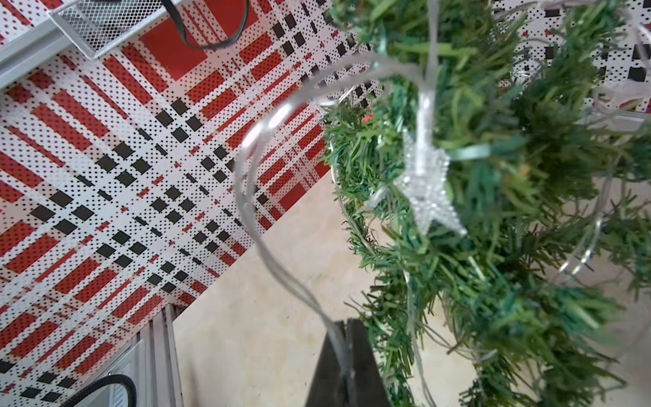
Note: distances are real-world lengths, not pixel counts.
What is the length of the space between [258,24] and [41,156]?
1.276 feet

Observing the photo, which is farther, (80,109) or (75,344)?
(75,344)

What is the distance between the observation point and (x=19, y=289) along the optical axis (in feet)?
1.572

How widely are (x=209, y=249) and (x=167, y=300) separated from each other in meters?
0.126

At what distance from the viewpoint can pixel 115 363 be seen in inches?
22.71

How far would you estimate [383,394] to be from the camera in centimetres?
6.6

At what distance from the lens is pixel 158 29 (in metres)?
0.436

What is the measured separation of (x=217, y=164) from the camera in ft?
1.840

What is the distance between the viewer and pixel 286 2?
0.514m

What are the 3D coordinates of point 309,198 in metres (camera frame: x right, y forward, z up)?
(-0.032, 0.607, 0.013)

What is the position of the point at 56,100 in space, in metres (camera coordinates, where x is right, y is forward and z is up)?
(-0.383, 0.413, 0.139)

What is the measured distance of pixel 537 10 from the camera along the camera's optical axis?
39.8 cm

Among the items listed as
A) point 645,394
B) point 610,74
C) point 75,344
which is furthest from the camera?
point 75,344

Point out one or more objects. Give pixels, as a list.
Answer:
- clear star (425,192)

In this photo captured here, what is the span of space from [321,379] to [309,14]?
2.029 feet

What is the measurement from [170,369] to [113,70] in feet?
1.502

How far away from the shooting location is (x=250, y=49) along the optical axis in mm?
512

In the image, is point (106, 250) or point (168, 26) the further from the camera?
point (106, 250)
